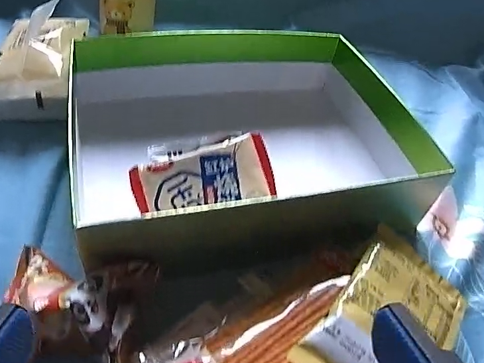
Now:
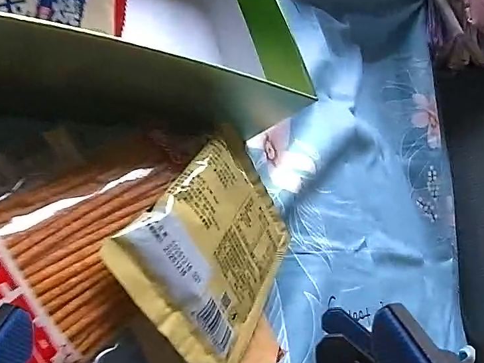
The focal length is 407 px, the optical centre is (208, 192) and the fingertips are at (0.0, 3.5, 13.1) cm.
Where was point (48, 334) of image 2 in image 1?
out of view
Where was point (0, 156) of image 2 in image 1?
[207, 303]
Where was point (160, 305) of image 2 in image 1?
out of view
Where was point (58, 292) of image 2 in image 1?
out of view
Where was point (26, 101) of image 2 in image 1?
[218, 259]
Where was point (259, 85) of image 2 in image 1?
[403, 183]
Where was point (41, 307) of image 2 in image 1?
out of view
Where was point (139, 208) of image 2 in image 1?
[318, 316]
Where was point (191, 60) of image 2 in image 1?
[339, 191]
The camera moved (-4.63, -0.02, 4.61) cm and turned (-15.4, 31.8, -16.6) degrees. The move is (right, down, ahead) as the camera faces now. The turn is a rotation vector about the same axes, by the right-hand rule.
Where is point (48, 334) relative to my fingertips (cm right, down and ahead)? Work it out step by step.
Match in image 1: out of view, so can't triangulate
Depth ≈ 13.2 cm
Right of the camera ≈ -5.7 cm
Down from the camera ≈ 5.1 cm
Offset = (right, down, depth) - fingertips = (-5.7, 5.1, 13.2) - (0.0, 3.5, 13.1) = (-5.7, 1.6, 0.1) cm
Would the fingertips close on that exact spot? no
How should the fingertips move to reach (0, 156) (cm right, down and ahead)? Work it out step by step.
Match in image 1: (207, 303)
Lens distortion: too large to triangulate
Depth ≈ 16.3 cm
Right of the camera ≈ -9.2 cm
Down from the camera ≈ -1.6 cm
Offset = (right, down, depth) - fingertips = (-9.2, -1.6, 16.3) - (0.0, 3.5, 13.1) = (-9.2, -5.1, 3.2) cm
Would the fingertips close on that exact spot? no
